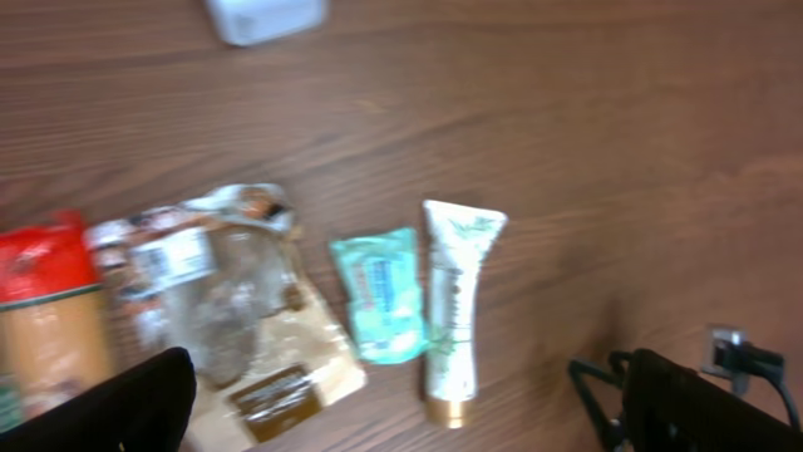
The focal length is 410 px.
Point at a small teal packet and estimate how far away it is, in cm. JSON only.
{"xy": [374, 258], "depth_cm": 38.1}
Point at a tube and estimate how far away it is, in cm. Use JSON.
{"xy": [464, 226], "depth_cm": 39.4}
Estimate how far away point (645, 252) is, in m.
0.494
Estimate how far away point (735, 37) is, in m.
0.533
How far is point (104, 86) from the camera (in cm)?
34.0
